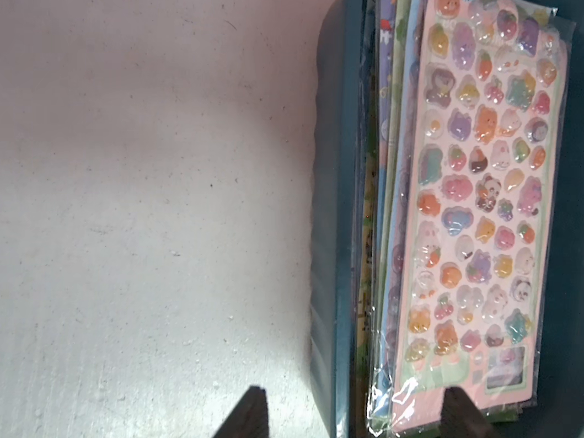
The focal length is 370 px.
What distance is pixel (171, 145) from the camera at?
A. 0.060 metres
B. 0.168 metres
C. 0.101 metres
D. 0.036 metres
B.
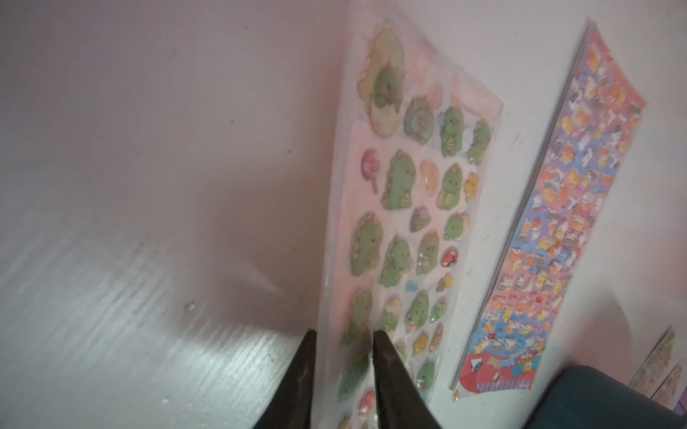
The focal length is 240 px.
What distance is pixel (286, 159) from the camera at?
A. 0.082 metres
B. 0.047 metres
A.
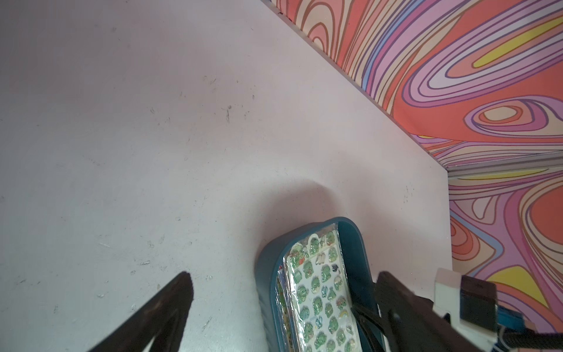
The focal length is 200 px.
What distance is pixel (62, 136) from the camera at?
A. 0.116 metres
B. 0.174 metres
B.
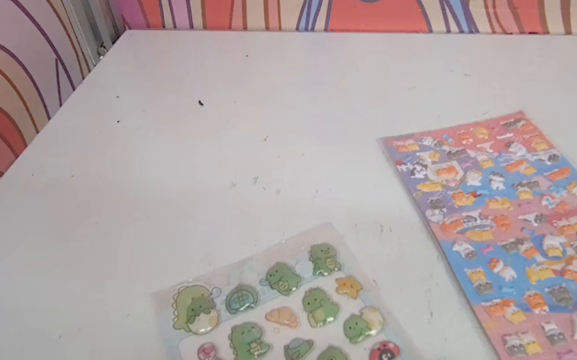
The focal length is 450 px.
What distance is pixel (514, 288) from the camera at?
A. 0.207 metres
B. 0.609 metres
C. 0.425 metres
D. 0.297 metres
A.
